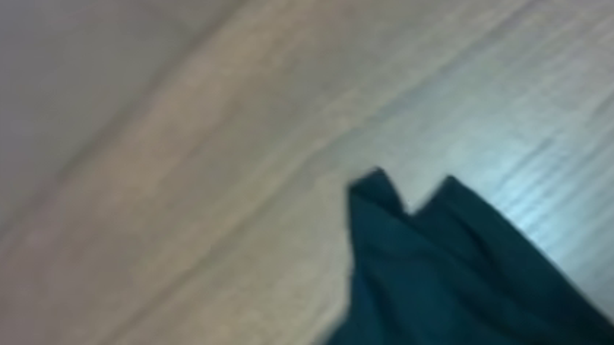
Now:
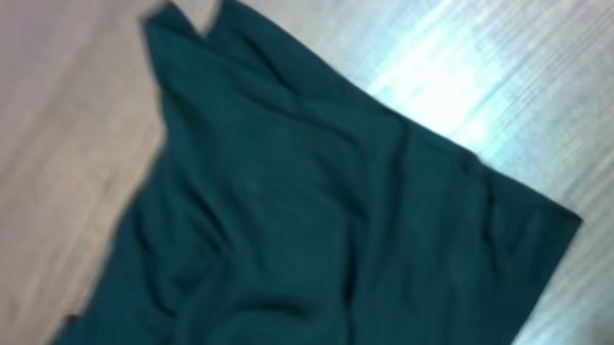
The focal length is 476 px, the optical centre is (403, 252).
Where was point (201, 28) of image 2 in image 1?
[411, 206]
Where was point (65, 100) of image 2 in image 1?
[231, 250]
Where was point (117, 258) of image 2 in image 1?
out of view
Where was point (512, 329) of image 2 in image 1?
out of view
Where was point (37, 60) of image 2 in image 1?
[213, 202]
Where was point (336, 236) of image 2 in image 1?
out of view
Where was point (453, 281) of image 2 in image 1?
out of view
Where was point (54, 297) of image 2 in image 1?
out of view
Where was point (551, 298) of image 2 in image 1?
out of view
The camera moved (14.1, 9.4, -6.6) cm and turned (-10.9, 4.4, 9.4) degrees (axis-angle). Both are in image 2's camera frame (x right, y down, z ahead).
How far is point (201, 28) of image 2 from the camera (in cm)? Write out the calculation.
Match in image 1: (411, 206)
Lens distortion: small
With the camera's turn undone = (411, 206) rotated by (10.9, -4.4, -9.4) degrees = (359, 114)
Parallax in x = 359 - 201 = 158 px
Pixels from centre = 359 - 403 = -44 px
Depth = (focal length · move right - pixels from centre · move ahead) / parallax = (476 · 14.1 - (-44) · (-6.6)) / 158 = (6711.6 - 290.4) / 158 = 6421.2 / 158 = 40.6 cm
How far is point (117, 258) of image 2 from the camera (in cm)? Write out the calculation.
Match in image 1: out of view, so can't triangulate
Depth by eye ≈ 44.0 cm
